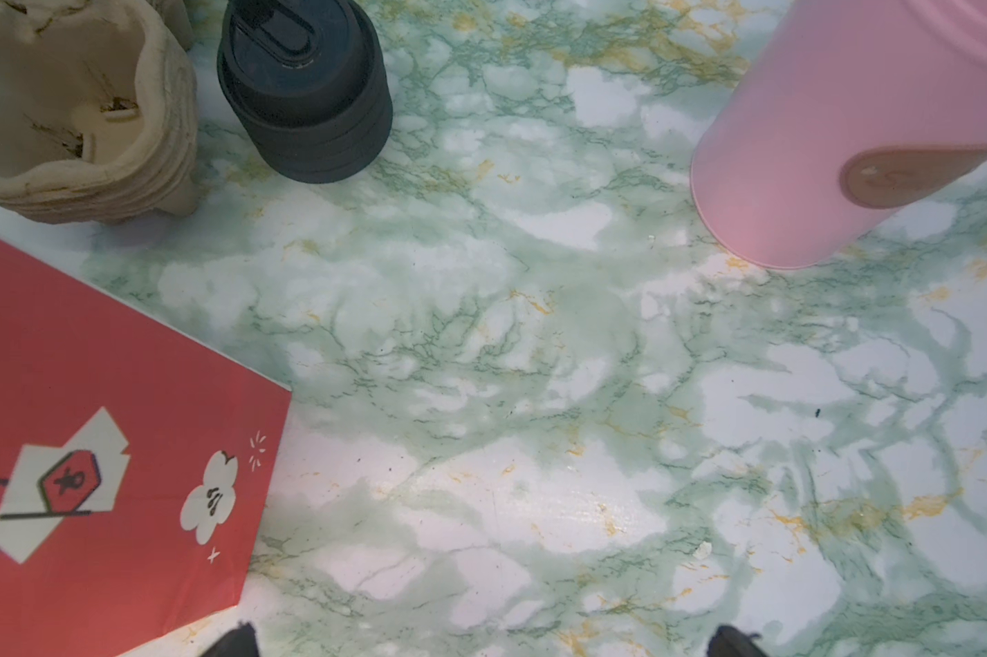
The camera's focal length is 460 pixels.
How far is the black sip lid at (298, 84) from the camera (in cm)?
24.1
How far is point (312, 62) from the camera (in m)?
0.24
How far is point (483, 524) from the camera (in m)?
0.25
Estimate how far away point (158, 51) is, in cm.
22.6
